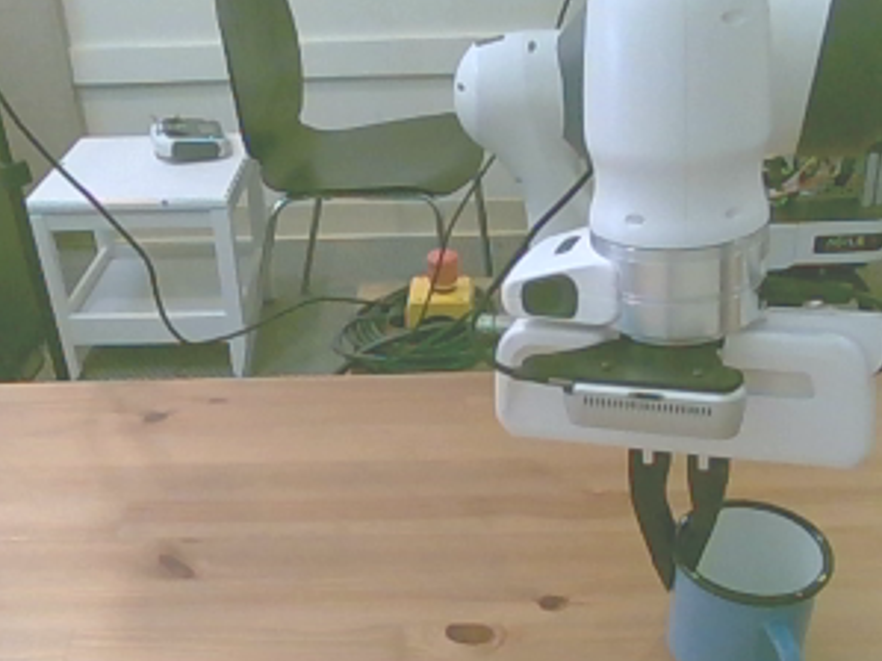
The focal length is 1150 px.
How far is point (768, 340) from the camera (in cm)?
56.6
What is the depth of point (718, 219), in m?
0.530
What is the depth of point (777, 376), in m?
0.576
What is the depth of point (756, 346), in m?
0.570
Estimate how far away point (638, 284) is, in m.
0.551
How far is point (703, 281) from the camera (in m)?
0.542
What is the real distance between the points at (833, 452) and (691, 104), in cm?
19.3
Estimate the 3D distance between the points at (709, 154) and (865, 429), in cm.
16.2
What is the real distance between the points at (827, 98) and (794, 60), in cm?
2.5
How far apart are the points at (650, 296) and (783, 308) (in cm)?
7.2
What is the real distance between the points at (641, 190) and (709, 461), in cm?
16.3
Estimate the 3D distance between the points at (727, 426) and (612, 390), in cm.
6.2
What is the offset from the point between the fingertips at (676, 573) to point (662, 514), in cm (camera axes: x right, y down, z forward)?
-1.5, -3.6, -3.0
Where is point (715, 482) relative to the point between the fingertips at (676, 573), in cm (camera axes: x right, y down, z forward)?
0.9, -5.5, -5.4
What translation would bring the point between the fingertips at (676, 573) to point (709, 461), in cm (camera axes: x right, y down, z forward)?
0.4, -6.6, -5.9
